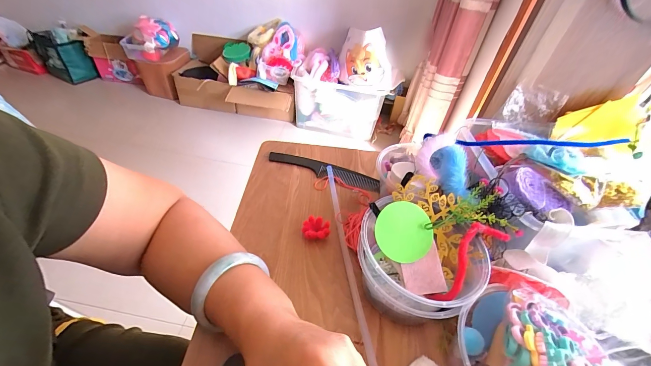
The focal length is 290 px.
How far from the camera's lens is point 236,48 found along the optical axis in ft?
5.333

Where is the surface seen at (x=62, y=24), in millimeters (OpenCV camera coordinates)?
(-1532, -924, 1677)

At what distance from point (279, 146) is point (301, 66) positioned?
1.237m

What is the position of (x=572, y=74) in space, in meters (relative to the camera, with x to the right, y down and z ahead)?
(0.310, -0.136, 0.361)

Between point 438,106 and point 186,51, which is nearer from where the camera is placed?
point 438,106

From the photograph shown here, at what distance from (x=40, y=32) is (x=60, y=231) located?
2191 millimetres

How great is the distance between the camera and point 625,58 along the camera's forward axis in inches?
13.65

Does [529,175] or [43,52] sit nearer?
[529,175]

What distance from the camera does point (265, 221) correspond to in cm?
36.3

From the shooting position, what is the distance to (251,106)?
1622 mm

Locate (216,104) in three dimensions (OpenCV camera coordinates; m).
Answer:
(-0.646, -0.469, 1.710)

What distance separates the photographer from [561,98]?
0.369 m

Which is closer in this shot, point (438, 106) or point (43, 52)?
point (438, 106)

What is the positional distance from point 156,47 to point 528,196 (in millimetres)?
1884

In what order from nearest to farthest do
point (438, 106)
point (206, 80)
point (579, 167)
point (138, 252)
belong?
1. point (138, 252)
2. point (579, 167)
3. point (438, 106)
4. point (206, 80)

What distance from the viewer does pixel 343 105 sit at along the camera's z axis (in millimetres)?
1598

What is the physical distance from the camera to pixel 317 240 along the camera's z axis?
0.347 meters

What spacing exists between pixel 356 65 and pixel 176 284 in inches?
53.31

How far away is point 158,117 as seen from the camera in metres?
1.987

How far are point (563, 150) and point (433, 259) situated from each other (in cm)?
20.1

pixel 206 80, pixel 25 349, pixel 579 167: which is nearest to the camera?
pixel 25 349

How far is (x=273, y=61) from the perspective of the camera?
1561 mm
